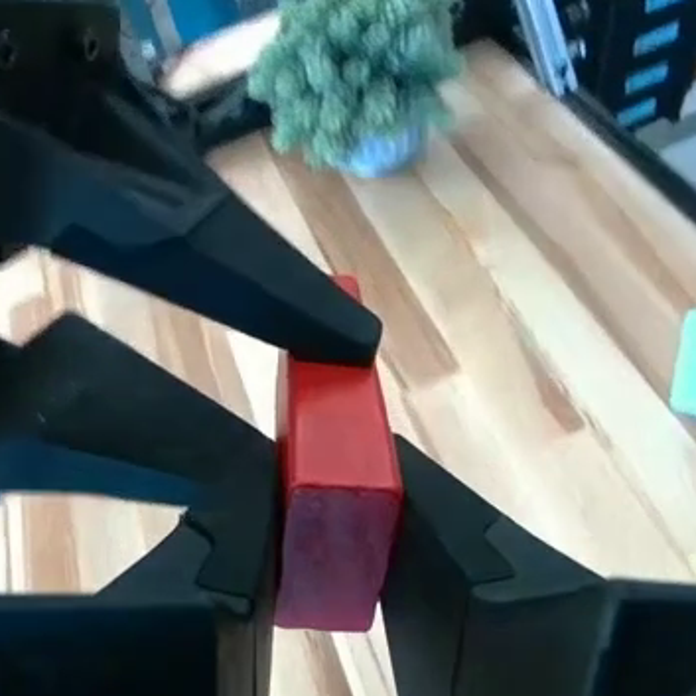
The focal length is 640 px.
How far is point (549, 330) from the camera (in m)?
0.401
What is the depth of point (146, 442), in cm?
12.9
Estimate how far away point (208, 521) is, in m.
0.074
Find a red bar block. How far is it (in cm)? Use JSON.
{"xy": [338, 460], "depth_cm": 8.7}
